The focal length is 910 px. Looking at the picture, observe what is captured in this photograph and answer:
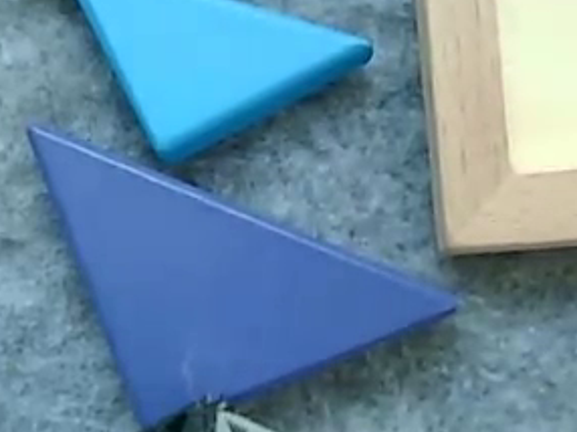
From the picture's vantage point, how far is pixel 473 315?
0.130 meters

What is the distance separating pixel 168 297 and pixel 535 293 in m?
0.052

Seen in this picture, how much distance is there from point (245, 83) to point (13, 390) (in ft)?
0.182

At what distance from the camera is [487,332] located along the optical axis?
0.130m

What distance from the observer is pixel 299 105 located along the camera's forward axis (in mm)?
136

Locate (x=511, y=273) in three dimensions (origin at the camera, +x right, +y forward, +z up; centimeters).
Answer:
(3.2, 13.1, -0.8)

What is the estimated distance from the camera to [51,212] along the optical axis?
13.4 cm

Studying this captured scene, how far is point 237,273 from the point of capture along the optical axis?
0.123 meters

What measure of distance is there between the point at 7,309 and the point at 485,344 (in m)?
0.070

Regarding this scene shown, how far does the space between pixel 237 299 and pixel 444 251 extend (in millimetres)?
29

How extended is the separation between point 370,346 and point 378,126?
3.3 cm

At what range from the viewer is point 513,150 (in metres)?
0.130

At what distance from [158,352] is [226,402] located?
0.038ft

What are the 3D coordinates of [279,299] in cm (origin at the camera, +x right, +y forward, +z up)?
(-0.1, 12.2, -1.1)

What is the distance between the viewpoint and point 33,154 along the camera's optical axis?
13.5cm

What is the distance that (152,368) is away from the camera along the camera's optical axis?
4.82 inches

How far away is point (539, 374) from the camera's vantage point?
12.9 cm

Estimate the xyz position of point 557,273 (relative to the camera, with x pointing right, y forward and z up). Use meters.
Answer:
(0.038, 0.131, -0.008)
